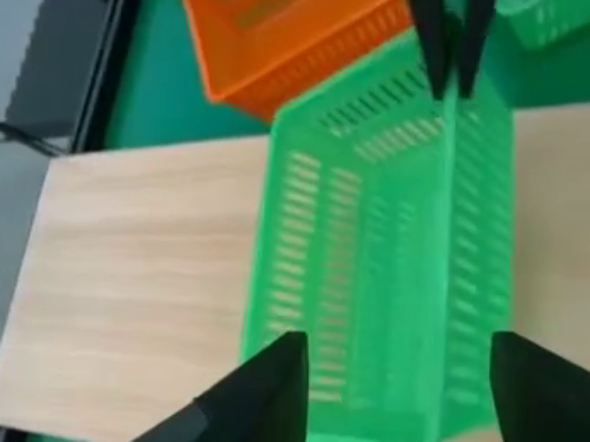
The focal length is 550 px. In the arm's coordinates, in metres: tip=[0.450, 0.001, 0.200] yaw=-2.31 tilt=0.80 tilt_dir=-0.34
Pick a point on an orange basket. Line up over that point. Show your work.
Orange basket: at (290, 12)
Going straight down, the gripper lands at: (462, 401)
Gap right in the picture: about -0.128 m
Gap up in the picture: about 0.307 m
Picture right, in the arm's axes = (cos(yaw), sin(yaw)) = (cos(-2.31), sin(-2.31)) = (-0.674, -0.739)
Picture up, in the arm's axes = (-sin(yaw), cos(yaw)) = (0.739, -0.674)
Move = gap right * picture right + gap up * picture up = -0.128 * (-0.674, -0.739) + 0.307 * (0.739, -0.674) = (0.313, -0.112) m
New position = tip + move = (0.450, 0.001) + (0.313, -0.112) = (0.763, -0.111) m
Distance to move = sqrt(0.313^2 + (-0.112)^2) = 0.332 m
Lined up before moving (within 0.02 m)? 0.332 >= 0.02, so no
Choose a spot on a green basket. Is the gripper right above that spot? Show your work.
Green basket: at (382, 272)
Going straight down, the gripper lands at: (462, 401)
Gap right in the picture: about -0.046 m
Gap up in the picture: about 0.072 m
Picture right, in the arm's axes = (cos(yaw), sin(yaw)) = (cos(-2.31), sin(-2.31)) = (-0.674, -0.739)
Picture up, in the arm's axes = (-sin(yaw), cos(yaw)) = (0.739, -0.674)
Move = gap right * picture right + gap up * picture up = -0.046 * (-0.674, -0.739) + 0.072 * (0.739, -0.674) = (0.084, -0.015) m
New position = tip + move = (0.450, 0.001) + (0.084, -0.015) = (0.534, -0.014) m
Distance to move = sqrt(0.084^2 + (-0.015)^2) = 0.085 m
Lined up (within 0.02 m)? 0.085 >= 0.02, so no
